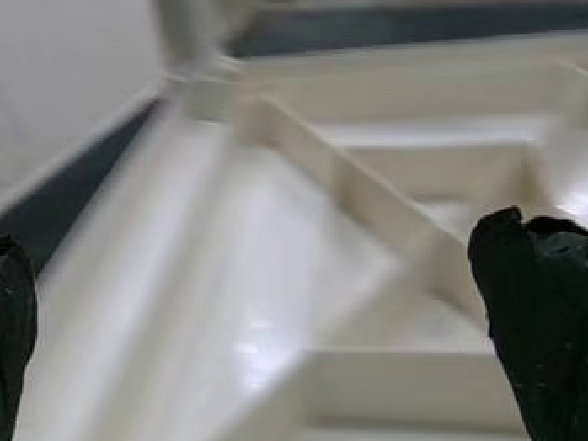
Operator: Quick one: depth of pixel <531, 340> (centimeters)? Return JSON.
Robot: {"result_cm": 9.1}
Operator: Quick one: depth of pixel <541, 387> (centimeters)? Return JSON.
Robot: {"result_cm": 8.8}
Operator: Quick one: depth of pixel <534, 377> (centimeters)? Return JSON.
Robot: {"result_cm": 8.9}
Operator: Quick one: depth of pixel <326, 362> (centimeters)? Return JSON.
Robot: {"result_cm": 17.7}
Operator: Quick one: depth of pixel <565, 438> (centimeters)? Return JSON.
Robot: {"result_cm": 8.4}
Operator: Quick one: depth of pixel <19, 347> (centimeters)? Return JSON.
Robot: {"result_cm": 8.9}
